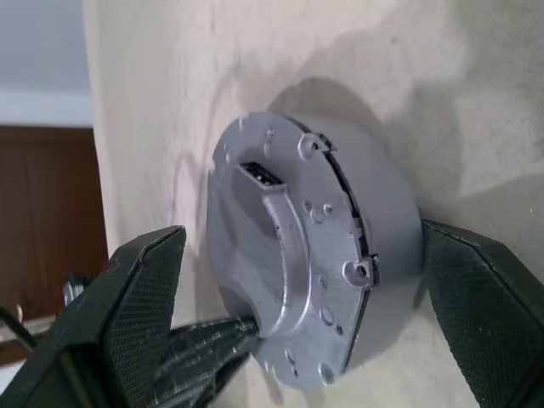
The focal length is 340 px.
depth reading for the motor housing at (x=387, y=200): 8.9 cm
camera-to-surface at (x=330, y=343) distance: 9.4 cm
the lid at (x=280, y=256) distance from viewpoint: 9.9 cm
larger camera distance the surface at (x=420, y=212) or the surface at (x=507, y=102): the surface at (x=420, y=212)
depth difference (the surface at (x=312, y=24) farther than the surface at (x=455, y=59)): 4.0 cm
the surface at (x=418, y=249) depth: 9.0 cm
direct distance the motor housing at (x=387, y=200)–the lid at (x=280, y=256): 3.4 cm
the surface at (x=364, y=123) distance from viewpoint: 11.3 cm
